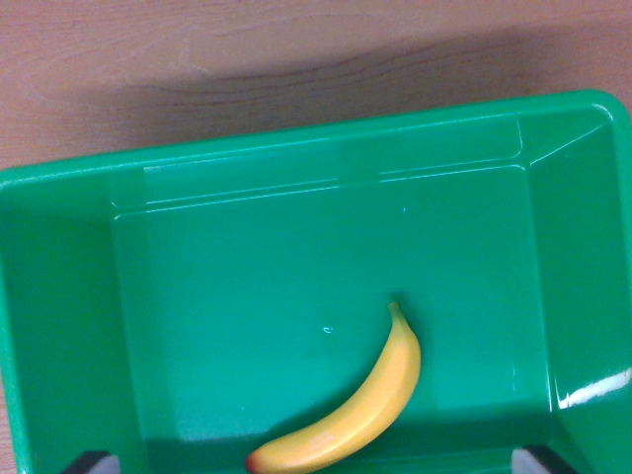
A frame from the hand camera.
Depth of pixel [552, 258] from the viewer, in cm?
45.9
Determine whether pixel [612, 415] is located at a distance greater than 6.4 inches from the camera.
yes
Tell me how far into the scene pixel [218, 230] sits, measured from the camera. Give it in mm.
504
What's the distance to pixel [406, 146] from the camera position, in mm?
399
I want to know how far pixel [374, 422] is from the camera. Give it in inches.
18.4
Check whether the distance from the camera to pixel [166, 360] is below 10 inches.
no
